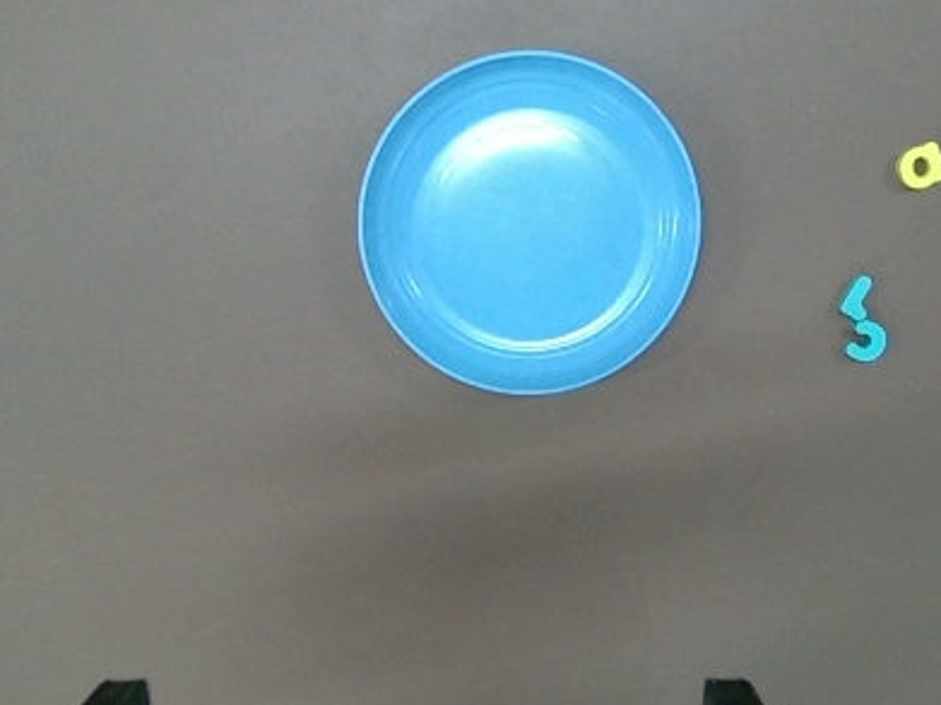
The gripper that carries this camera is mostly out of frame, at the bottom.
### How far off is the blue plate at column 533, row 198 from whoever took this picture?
roughly 0.551 meters

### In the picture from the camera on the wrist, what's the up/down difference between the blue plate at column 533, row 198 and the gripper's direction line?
up: 0.116 meters

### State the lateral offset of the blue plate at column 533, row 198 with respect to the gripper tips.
right: 0.036 meters

